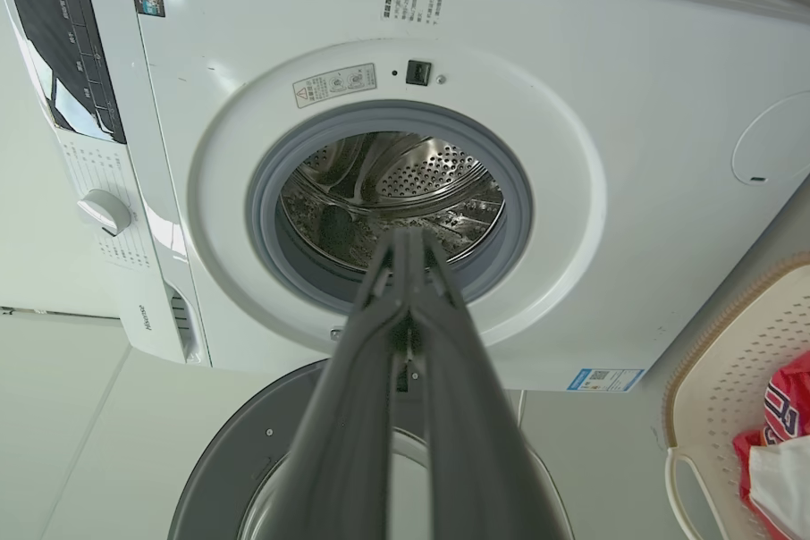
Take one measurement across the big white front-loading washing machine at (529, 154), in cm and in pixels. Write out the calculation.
True size ≈ 80.3 cm
Edges: (51, 122), (808, 173)
Apparent size = √((808 - 51)² + (173 - 122)²) = 759 px
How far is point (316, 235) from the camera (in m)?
0.716
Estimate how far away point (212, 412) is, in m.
1.204
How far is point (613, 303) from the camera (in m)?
0.600
